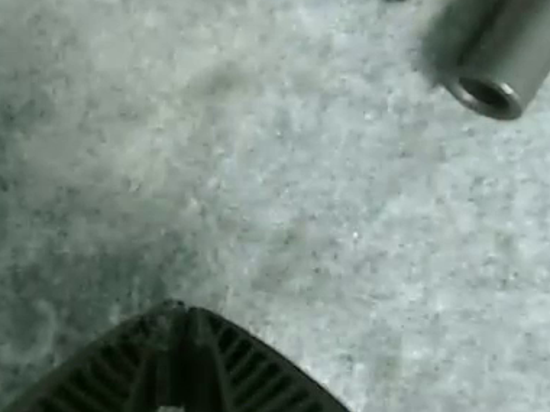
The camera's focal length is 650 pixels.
Question: What depth would a depth sensor at the camera report for the point at (6, 310)?
Answer: around 5.3 inches

Question: Guess how far the point at (430, 112) is from the lens.
Answer: around 5.6 inches

Question: Judging from the image, how far is the point at (471, 288) from the point at (304, 221)?
Answer: around 1.4 inches

Question: Camera distance of the point at (304, 221)?
Answer: around 5.5 inches

Question: Estimate the distance that separates the point at (6, 310) and the point at (222, 90).
Answer: around 2.6 inches

Question: Compute the depth of the point at (450, 204) in camera coordinates.
Answer: around 5.5 inches

